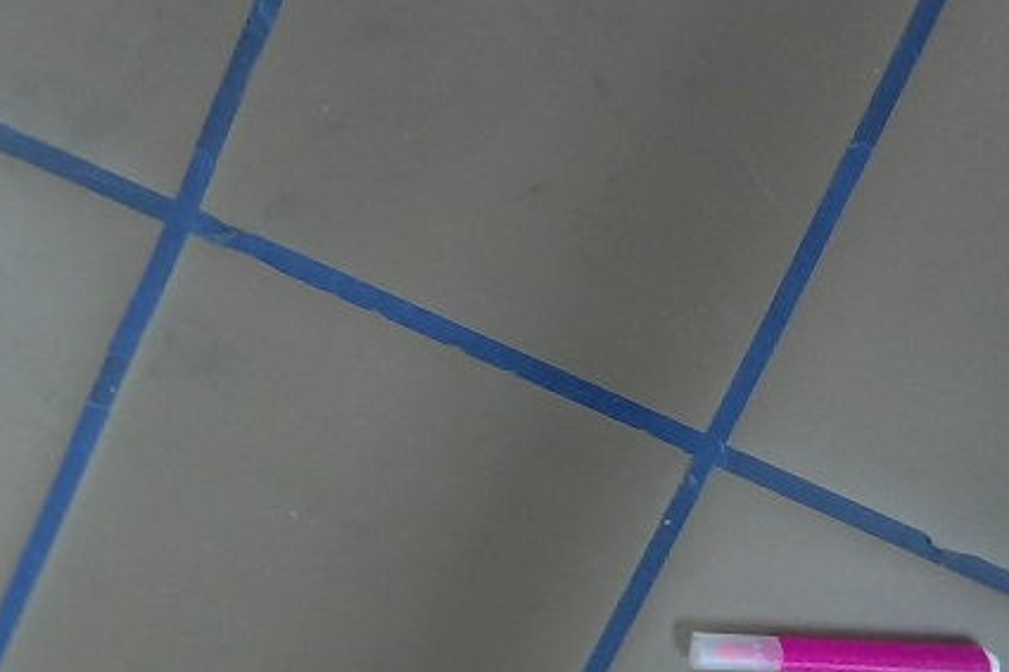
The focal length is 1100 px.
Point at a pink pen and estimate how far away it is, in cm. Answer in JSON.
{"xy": [715, 651], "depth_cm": 47.1}
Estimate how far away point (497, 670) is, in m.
0.475
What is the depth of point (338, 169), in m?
0.437
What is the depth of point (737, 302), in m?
0.452
